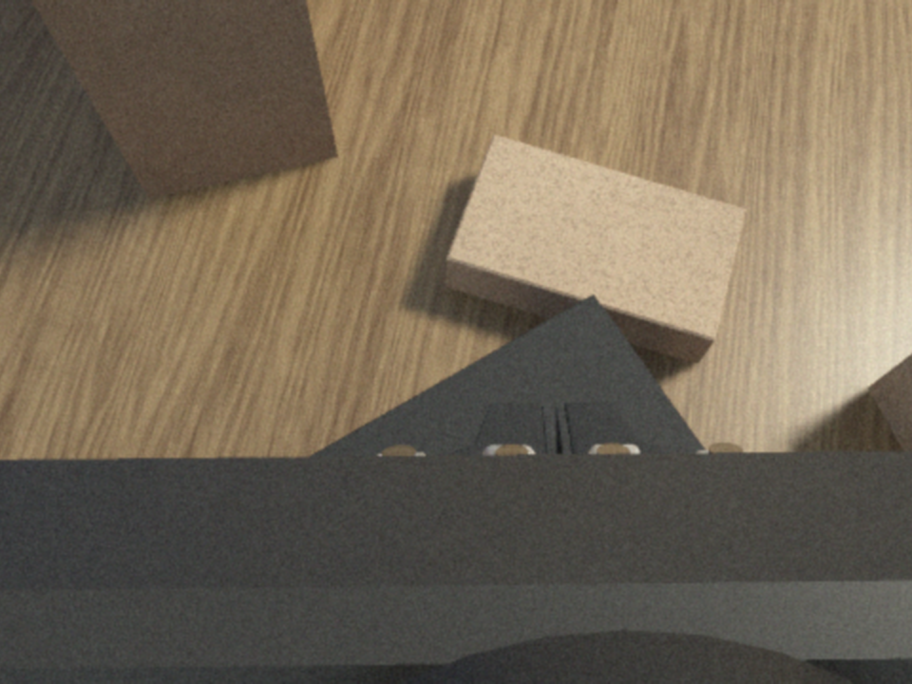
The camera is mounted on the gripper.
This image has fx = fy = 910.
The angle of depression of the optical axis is 68 degrees.
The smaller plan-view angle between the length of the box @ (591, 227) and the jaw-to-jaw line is 18 degrees.
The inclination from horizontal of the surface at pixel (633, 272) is 0 degrees.
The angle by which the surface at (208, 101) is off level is 90 degrees.
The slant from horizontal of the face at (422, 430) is 0 degrees.
